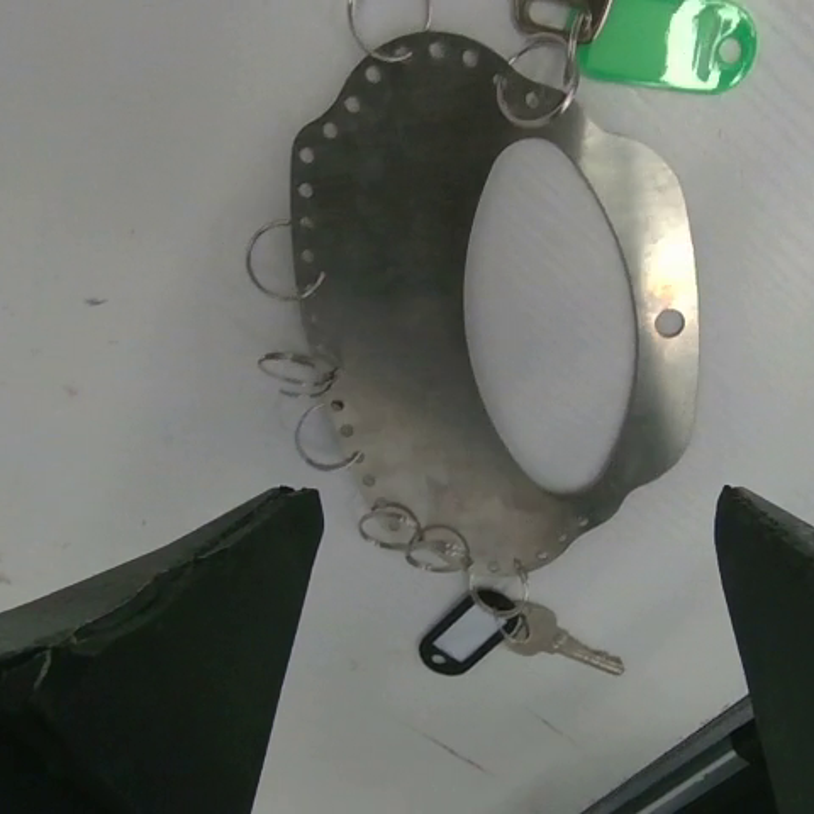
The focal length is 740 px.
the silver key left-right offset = Right: 1.0 centimeters.
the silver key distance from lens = 28.1 centimeters.
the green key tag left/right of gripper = Right.
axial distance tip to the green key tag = 11.3 centimeters.
